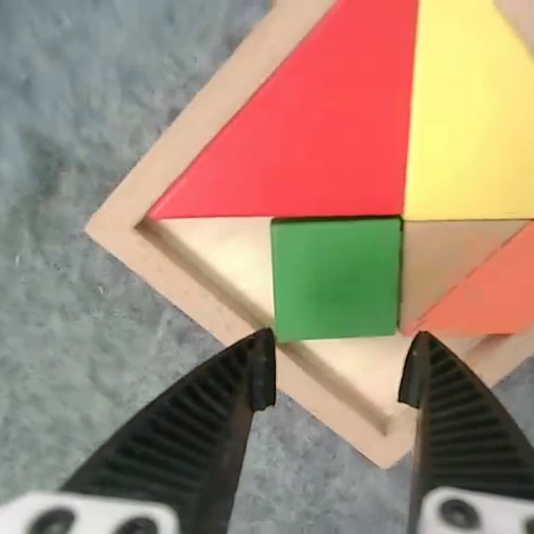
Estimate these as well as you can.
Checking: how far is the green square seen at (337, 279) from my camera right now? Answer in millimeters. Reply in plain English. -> The green square seen at (337, 279) sits 142 mm from the camera.
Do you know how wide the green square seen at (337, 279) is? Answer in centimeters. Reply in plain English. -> The width of the green square seen at (337, 279) is 3.6 cm.
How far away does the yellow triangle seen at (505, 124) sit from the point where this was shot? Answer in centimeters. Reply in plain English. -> The distance from the camera to the yellow triangle seen at (505, 124) is 12.9 cm.
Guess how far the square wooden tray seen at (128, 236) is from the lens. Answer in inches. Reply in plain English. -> The square wooden tray seen at (128, 236) sits 5.3 in from the camera.
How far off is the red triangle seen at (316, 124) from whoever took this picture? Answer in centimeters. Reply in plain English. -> The red triangle seen at (316, 124) is at a depth of 12.7 cm.
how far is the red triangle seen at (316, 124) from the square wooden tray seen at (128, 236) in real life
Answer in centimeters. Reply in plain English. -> Going straight from the square wooden tray seen at (128, 236) to the red triangle seen at (316, 124) covers 5.9 cm.
